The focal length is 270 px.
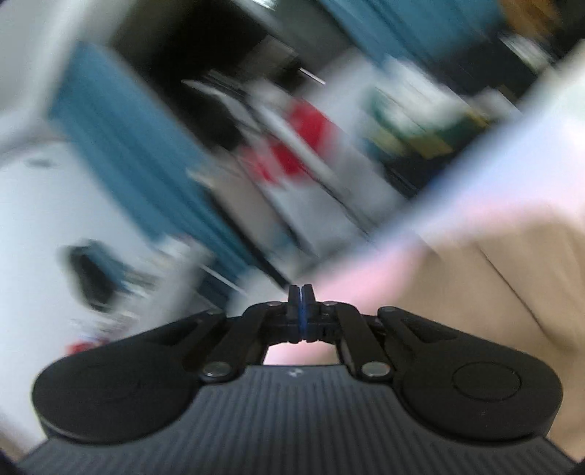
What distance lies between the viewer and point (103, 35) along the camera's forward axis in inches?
47.72

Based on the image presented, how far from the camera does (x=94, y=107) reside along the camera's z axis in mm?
1431

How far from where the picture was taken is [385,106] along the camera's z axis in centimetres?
91.9

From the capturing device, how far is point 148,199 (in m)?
1.769

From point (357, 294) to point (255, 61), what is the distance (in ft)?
5.641

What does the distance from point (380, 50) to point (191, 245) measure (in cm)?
161.9

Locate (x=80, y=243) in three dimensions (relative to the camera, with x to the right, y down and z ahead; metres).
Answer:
(-1.430, 0.093, 1.364)

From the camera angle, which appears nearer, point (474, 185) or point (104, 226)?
point (474, 185)

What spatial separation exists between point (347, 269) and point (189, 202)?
163.7 centimetres

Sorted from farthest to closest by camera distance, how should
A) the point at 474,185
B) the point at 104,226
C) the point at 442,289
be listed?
the point at 104,226 > the point at 474,185 > the point at 442,289

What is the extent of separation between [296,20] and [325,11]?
0.181m

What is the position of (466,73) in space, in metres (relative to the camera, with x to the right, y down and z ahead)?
(0.585, -0.543, 0.695)

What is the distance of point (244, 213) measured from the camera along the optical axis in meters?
0.932

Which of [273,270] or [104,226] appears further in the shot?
[104,226]

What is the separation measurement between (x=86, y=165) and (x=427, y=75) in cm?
232.5

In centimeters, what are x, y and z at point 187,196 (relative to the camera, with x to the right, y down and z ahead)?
(-76.0, -22.6, 174.3)

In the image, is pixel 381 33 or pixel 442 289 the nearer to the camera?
pixel 442 289

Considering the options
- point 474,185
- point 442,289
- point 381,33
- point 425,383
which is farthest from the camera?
point 381,33

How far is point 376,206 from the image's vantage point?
4.933ft

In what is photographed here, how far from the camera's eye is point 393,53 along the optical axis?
3.631 ft

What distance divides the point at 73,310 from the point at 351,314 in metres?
1.664

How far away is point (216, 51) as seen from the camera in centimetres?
147.5

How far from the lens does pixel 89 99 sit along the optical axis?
1395 millimetres
